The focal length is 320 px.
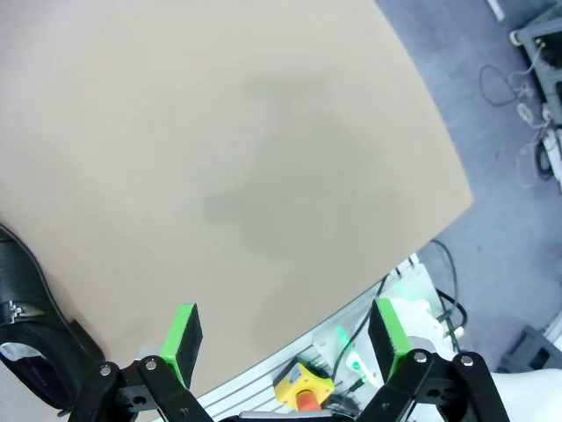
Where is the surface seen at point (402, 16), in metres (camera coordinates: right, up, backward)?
(0.555, 0.908, -1.174)

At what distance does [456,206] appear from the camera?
1.235 feet

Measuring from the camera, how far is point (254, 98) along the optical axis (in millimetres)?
305

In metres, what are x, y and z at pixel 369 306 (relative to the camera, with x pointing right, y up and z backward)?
(0.154, -0.154, -0.524)

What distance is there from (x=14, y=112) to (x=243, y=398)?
1.927 ft

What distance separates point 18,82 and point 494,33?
1975 millimetres

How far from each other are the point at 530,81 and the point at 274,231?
1.977 meters

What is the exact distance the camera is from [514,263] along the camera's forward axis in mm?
1577

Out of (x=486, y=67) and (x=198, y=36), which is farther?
(x=486, y=67)

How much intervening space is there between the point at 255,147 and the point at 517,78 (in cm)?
185.1

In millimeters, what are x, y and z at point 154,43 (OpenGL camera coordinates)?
(-128, 176, -274)

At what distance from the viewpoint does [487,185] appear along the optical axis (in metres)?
1.422

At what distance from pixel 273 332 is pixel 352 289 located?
0.107m

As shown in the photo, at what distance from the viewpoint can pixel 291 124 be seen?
12.50 inches

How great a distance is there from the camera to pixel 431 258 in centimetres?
143.1

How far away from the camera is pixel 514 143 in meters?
1.407

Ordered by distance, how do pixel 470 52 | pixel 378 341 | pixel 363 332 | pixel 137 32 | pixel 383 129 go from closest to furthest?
pixel 378 341, pixel 137 32, pixel 383 129, pixel 363 332, pixel 470 52

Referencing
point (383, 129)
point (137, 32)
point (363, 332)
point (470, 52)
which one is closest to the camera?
point (137, 32)

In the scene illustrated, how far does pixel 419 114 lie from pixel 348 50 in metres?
0.113

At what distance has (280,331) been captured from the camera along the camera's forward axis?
1.195 feet

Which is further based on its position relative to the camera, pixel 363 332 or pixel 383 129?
pixel 363 332

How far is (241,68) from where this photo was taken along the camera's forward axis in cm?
29.6

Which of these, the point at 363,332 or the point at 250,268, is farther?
the point at 363,332
